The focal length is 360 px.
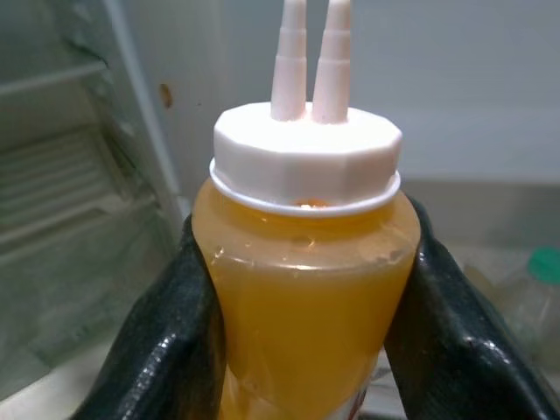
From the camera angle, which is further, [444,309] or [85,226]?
[85,226]

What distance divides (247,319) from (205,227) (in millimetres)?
18

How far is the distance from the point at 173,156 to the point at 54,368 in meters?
0.43

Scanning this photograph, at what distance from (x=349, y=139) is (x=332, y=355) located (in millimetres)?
41

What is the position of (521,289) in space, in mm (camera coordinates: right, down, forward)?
(215, 73, 312)

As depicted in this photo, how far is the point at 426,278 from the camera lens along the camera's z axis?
6.2 cm

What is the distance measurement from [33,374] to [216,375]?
0.61m

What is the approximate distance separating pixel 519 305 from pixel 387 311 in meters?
0.34

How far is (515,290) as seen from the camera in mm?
316

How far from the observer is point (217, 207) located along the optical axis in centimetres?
6.6

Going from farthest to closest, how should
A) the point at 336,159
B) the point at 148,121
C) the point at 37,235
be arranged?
the point at 37,235 > the point at 148,121 > the point at 336,159

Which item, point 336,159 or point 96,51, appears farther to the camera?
point 96,51

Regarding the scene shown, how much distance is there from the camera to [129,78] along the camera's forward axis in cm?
29.2

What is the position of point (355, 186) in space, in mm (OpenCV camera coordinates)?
(13, -4, 59)

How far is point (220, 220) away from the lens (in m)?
0.06

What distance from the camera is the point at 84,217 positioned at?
0.45 meters

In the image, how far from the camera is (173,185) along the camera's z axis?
1.166ft

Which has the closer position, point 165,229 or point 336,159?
point 336,159

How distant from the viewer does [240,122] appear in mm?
64

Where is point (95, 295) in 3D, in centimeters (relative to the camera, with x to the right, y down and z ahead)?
(-27.8, 13.1, 52.2)

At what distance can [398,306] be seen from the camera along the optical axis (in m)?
0.07

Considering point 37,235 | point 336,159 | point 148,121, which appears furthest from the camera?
point 37,235

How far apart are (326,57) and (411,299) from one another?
47 mm
